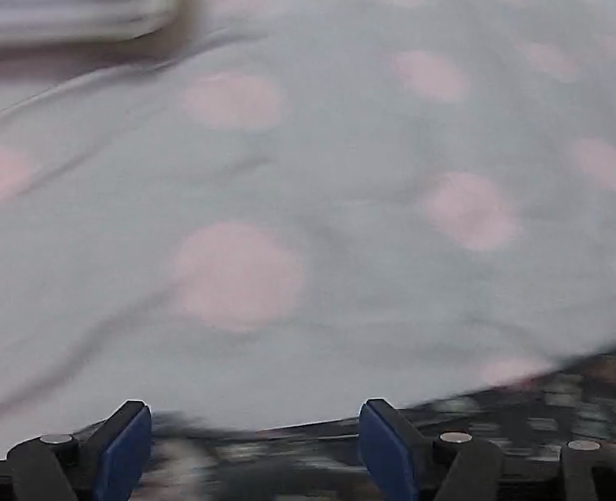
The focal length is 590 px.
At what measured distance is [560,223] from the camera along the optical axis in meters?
0.406

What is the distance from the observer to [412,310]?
0.331 metres

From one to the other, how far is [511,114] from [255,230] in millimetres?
270

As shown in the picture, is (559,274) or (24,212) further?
(559,274)

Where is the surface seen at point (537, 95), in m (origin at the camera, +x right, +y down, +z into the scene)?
(0.217, -0.146, 0.506)

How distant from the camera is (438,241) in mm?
366

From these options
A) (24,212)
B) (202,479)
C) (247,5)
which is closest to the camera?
(202,479)

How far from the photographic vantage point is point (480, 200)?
1.307 ft

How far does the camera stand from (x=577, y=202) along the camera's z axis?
42.7cm

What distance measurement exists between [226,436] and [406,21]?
0.425 metres

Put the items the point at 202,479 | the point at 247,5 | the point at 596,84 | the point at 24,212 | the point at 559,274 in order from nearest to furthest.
1. the point at 202,479
2. the point at 24,212
3. the point at 559,274
4. the point at 247,5
5. the point at 596,84

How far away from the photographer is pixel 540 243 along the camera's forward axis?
389mm

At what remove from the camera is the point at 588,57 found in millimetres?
591

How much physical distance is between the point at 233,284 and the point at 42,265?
0.107 m

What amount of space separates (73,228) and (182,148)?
0.090 meters

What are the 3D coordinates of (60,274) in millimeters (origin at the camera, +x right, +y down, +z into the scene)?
(-134, 13, 295)

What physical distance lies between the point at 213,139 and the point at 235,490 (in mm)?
224

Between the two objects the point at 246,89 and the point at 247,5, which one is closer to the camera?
the point at 246,89

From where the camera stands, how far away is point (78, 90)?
1.233ft

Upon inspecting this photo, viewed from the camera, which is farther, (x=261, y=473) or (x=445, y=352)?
(x=445, y=352)

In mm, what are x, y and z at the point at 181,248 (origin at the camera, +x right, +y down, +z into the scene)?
(-71, -1, 321)

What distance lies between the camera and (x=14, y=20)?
33.0 centimetres

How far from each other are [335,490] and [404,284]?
0.434ft
